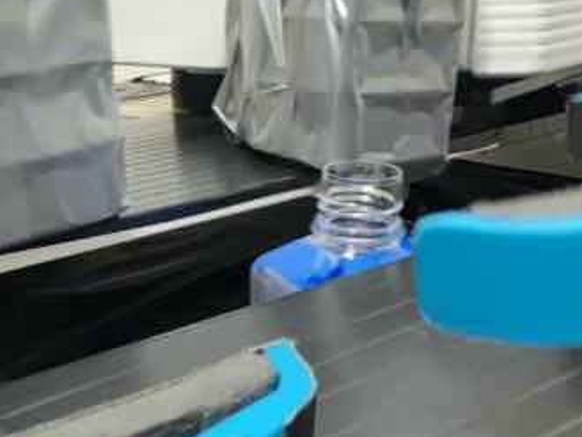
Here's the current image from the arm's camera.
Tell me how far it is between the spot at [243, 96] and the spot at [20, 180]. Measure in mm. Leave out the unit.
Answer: 196
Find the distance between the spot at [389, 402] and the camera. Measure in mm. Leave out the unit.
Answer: 204
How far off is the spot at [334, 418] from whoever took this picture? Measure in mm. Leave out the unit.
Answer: 197
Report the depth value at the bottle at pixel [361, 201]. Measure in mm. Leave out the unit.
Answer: 333
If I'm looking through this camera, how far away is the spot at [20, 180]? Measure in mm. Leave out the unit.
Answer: 324
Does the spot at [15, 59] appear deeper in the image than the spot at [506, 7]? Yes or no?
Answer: No
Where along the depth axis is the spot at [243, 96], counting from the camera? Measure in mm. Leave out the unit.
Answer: 490
